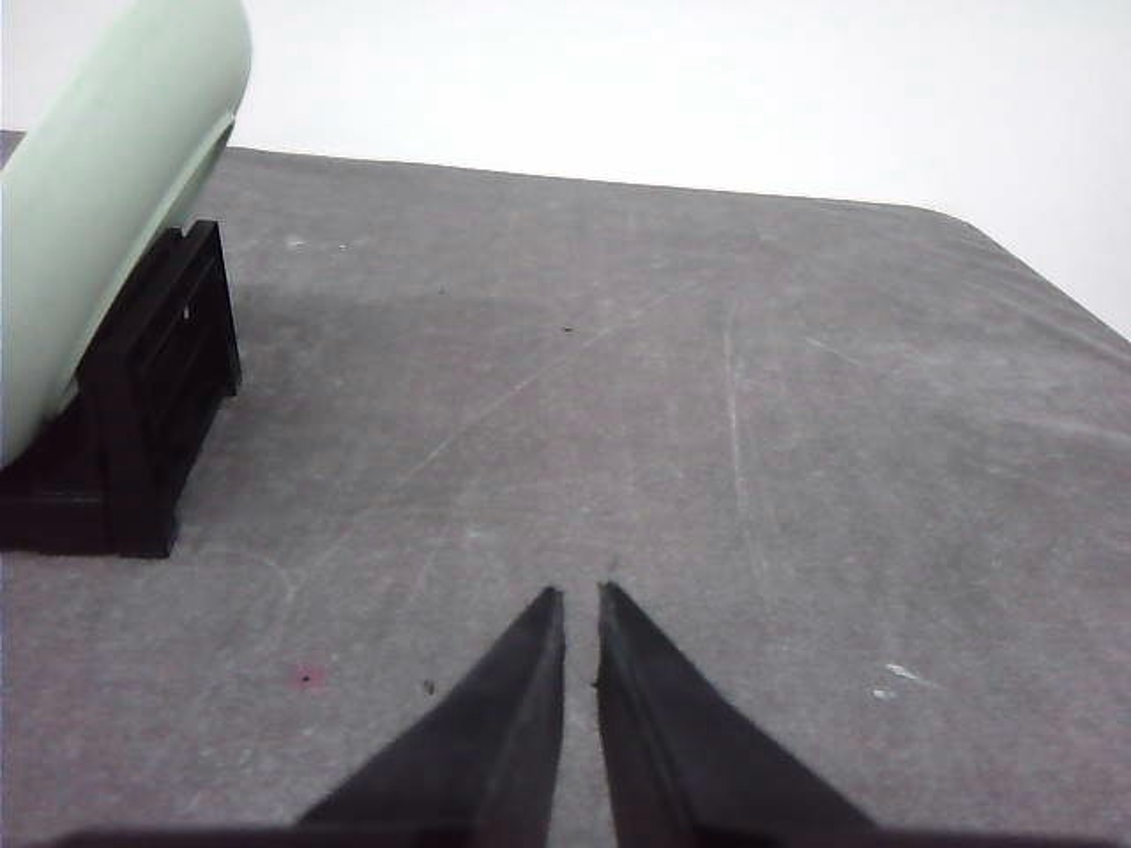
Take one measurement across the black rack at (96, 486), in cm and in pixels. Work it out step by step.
Real size ≈ 13.5 cm
Edges: (68, 553), (206, 220)
Apparent size = sqrt((206 - 68)^2 + (553 - 220)^2) = 360 px
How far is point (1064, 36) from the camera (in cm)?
65.7
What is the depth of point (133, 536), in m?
0.271
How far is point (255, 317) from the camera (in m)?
0.426
